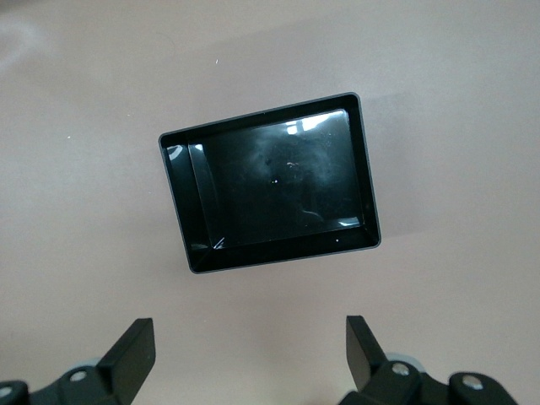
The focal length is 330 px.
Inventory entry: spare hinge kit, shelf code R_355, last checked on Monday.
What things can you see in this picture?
A shiny black rectangular tray and the two dark fingers of a gripper.

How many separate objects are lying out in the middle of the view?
Just one

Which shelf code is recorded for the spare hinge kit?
R_355

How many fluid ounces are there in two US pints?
32 fluid ounces

How much more distant from the viewpoint is the spot at pixel 220,376 than the box at 181,203, in m? No need to be exact.
0.15

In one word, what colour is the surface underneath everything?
Beige

